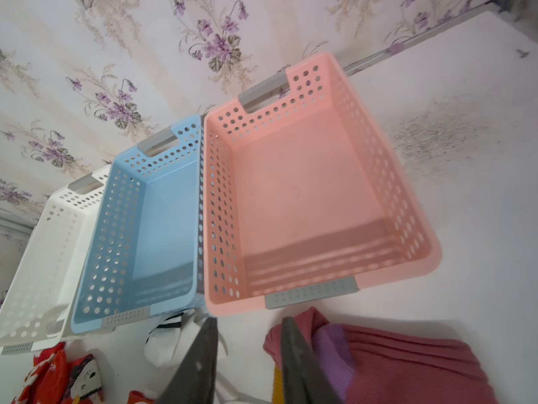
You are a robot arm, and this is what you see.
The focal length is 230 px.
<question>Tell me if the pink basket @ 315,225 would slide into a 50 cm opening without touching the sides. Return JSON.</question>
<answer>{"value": true}</answer>
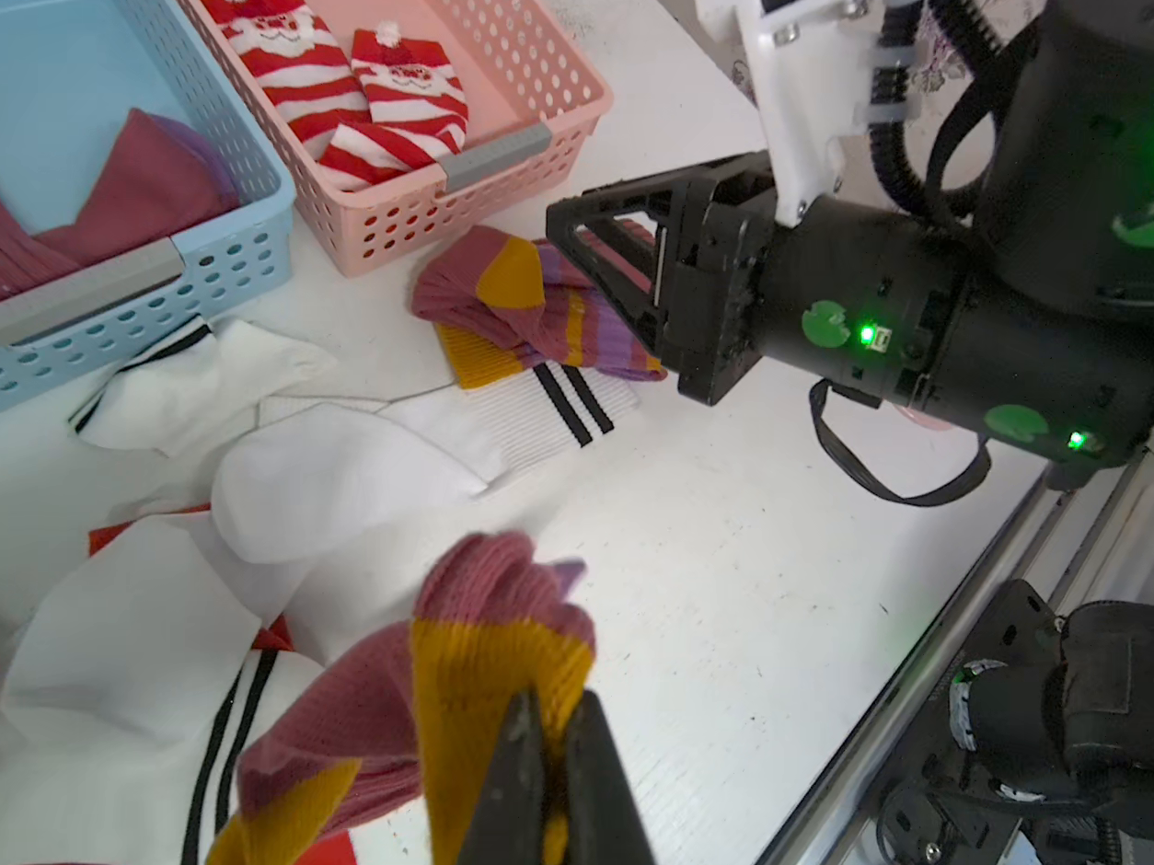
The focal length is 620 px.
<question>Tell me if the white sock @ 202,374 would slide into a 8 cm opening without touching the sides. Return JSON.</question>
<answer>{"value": true}</answer>
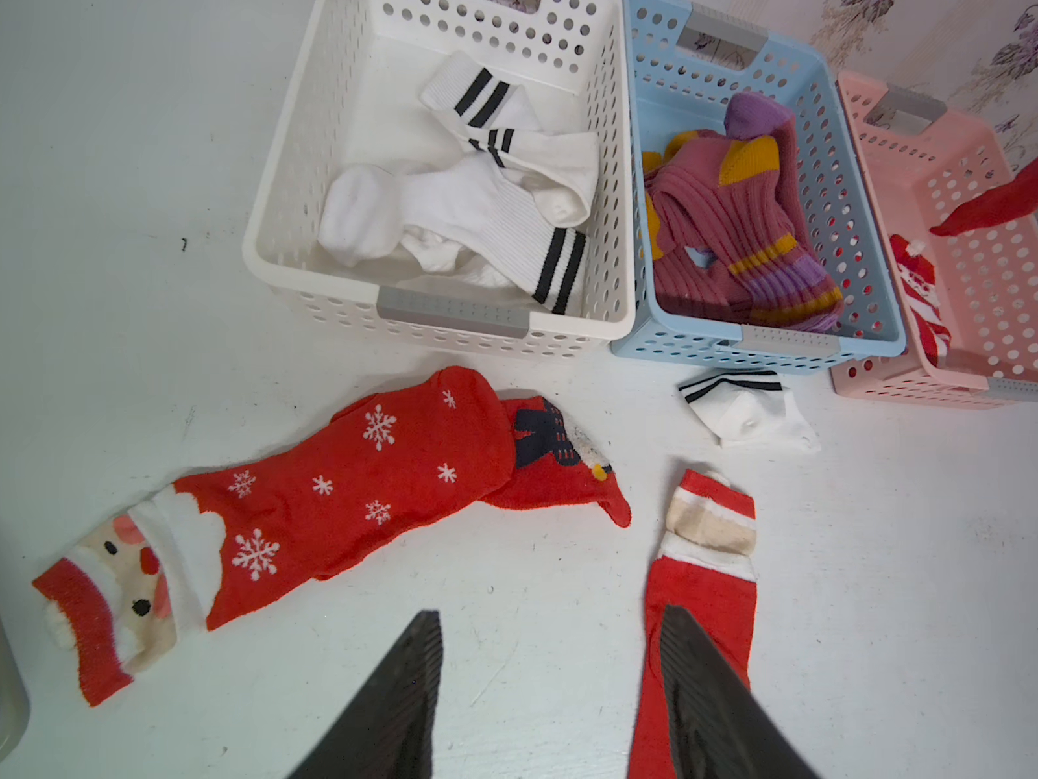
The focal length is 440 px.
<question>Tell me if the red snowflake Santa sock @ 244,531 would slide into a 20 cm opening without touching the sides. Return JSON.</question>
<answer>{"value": true}</answer>
